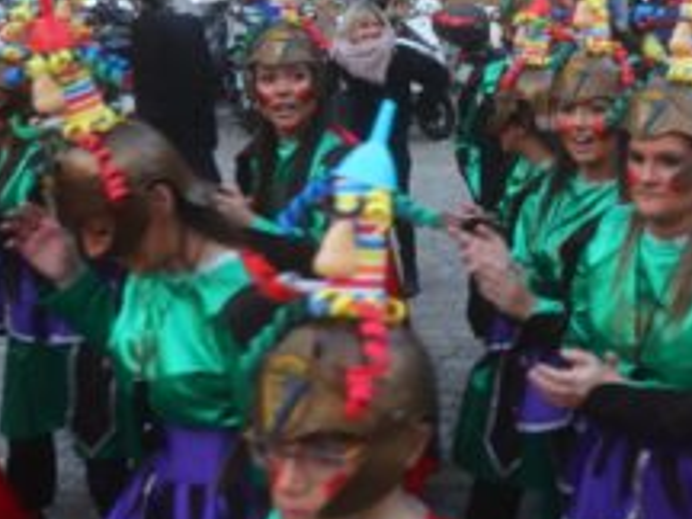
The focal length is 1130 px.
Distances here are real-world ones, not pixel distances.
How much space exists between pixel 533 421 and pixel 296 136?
149 centimetres

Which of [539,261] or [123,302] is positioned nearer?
[123,302]

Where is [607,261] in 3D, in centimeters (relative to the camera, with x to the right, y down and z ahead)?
(61, 1, 260)

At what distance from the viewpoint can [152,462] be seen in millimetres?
2681

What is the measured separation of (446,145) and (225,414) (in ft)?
30.3

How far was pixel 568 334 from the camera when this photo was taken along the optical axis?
2.79 m

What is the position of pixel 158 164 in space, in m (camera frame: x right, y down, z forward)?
(-0.38, -0.20, 2.53)

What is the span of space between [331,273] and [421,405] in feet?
0.79

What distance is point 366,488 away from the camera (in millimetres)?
1711

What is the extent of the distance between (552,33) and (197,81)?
2.35 m

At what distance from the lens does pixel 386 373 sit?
5.52ft

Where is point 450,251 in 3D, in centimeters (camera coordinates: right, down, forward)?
(74, -6, 802)

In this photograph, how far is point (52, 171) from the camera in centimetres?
257

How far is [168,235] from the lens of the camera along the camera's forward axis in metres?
2.56

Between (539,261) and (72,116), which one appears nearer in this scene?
(72,116)

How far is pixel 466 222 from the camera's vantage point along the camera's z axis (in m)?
2.66

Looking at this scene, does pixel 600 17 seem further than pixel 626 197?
Yes

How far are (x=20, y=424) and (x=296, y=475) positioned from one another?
301cm

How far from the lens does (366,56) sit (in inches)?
228

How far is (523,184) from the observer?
413 cm

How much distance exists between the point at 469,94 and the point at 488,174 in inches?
29.2
